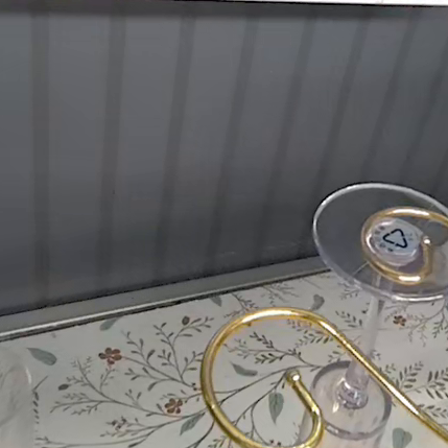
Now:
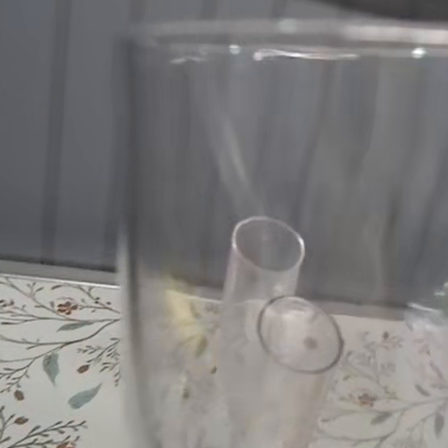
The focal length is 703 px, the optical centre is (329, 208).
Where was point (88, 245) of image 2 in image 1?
out of view
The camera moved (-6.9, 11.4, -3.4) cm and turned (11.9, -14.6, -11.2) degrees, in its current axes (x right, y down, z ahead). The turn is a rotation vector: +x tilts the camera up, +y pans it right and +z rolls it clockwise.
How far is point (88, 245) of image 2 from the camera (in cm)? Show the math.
Match in image 1: out of view, so can't triangulate
Depth ≈ 68.3 cm
